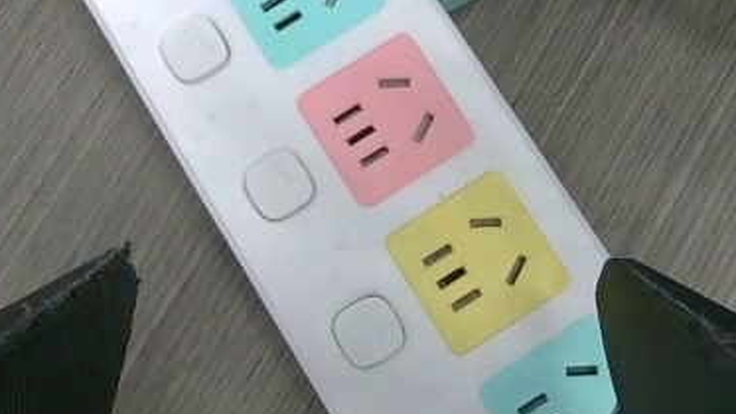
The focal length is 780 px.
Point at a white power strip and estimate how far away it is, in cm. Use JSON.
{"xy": [409, 239], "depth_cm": 19.0}
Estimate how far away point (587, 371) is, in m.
0.185
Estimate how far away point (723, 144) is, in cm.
22.3
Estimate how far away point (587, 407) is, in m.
0.183
